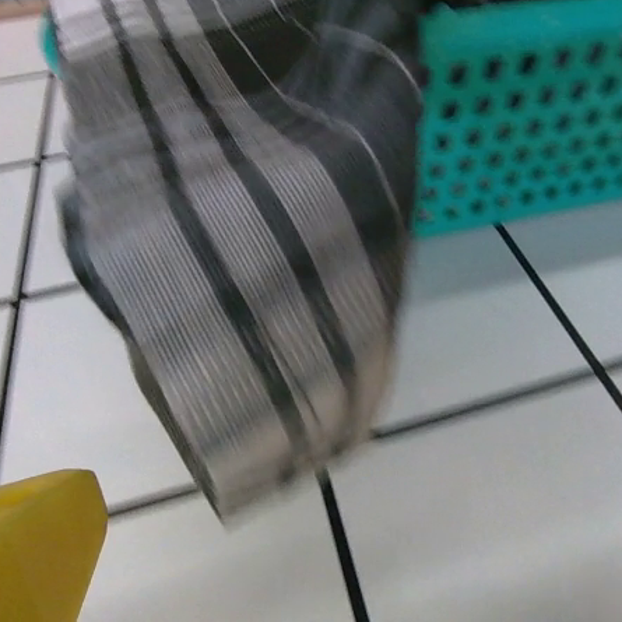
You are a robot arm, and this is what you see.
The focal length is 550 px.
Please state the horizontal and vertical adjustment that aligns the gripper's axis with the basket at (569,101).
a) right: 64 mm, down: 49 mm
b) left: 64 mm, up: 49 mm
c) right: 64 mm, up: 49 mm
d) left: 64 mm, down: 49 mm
c

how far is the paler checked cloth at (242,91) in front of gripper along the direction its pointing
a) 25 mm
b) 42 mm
a

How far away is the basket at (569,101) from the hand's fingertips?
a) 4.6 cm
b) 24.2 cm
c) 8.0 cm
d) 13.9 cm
d

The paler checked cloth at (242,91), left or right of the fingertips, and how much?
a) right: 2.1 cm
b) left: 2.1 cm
b

